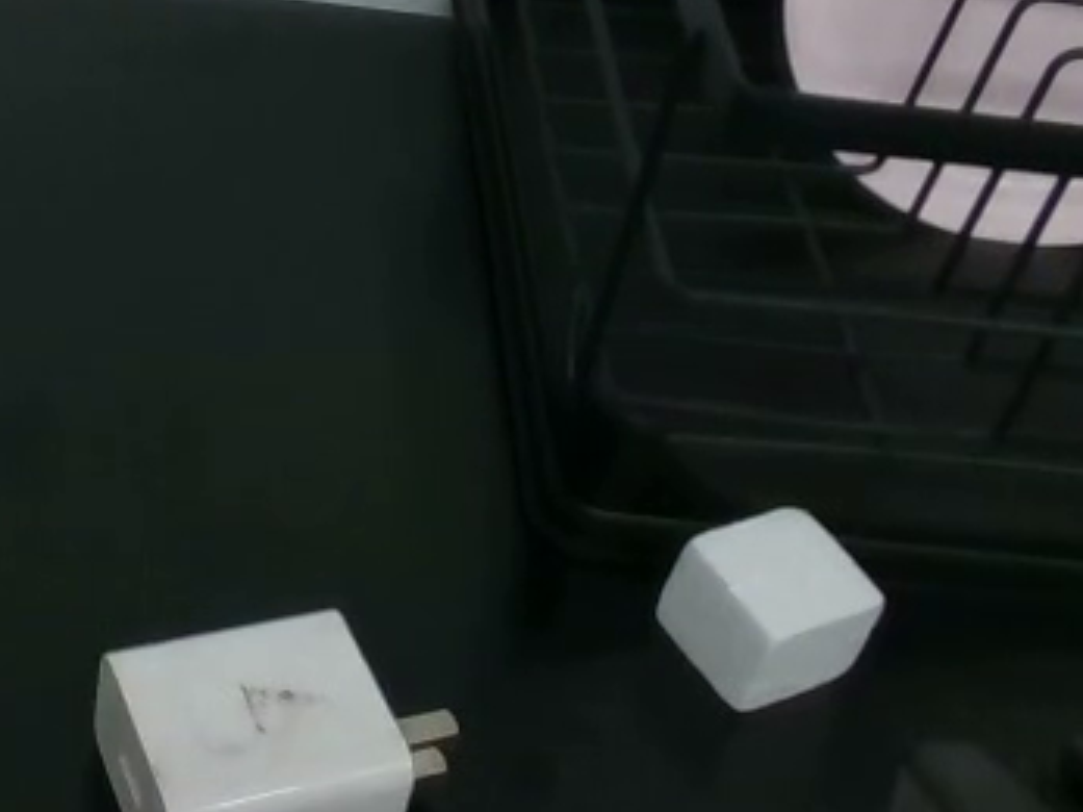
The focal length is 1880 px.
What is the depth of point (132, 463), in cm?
47.3
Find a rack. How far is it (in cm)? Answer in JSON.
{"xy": [735, 332], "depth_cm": 53.2}
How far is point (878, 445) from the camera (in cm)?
47.7
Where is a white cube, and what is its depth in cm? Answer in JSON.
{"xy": [769, 604], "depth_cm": 42.7}
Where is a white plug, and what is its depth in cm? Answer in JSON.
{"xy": [257, 751], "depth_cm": 37.0}
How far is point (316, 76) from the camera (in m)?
0.64
